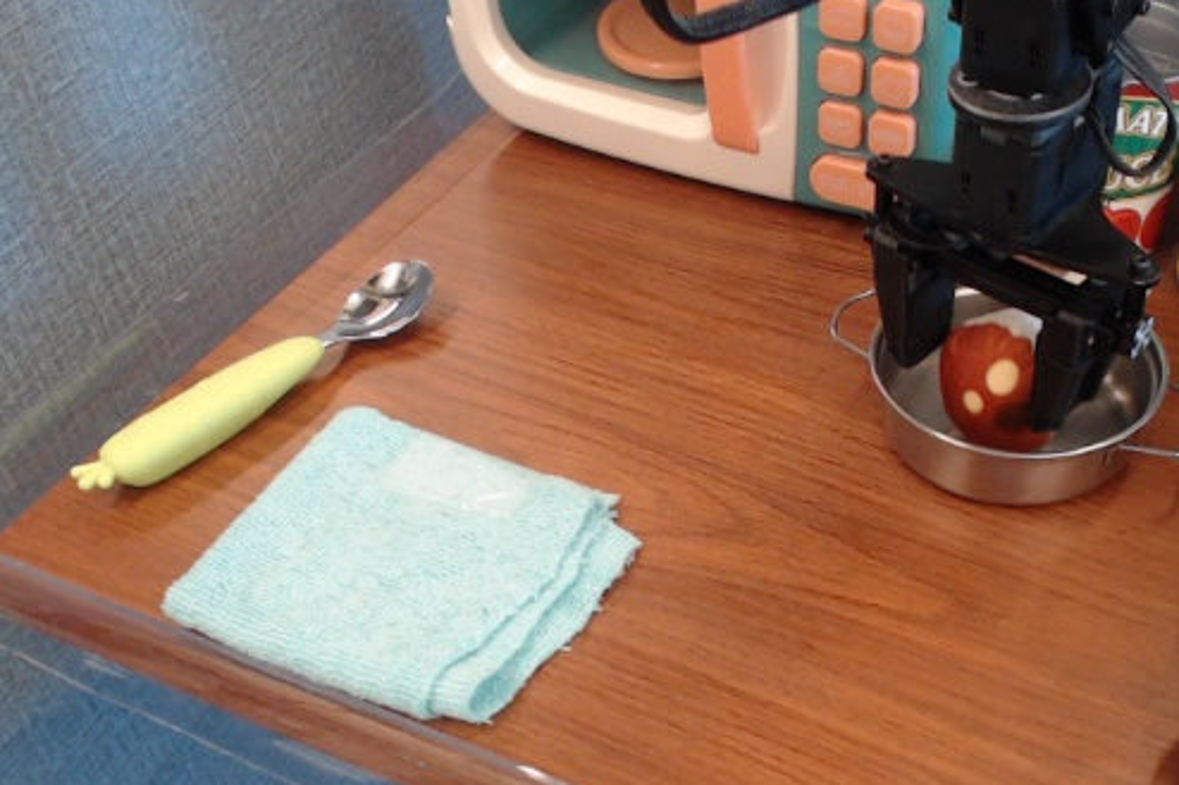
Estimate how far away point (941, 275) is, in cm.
48.1
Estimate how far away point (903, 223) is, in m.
0.462
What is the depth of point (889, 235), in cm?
46.0
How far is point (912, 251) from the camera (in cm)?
45.8
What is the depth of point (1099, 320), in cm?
42.9
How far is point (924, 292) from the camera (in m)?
0.478
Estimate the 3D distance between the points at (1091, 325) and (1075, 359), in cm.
1.3
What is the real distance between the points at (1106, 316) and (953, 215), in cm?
5.5
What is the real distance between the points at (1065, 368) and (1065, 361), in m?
0.003
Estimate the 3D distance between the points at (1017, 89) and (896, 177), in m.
0.065
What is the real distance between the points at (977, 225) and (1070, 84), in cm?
5.0
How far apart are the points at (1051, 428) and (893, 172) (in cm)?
9.5
